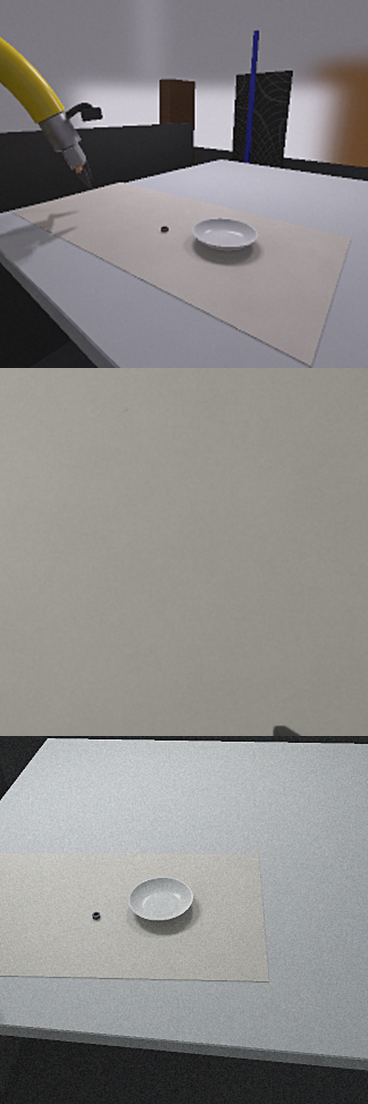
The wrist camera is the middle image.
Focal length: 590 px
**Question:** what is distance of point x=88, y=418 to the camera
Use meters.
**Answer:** 0.209 m or so.

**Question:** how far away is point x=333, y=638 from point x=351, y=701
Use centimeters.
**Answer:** Somewhere around 2.1 cm.

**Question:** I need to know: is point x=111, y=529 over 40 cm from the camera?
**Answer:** no

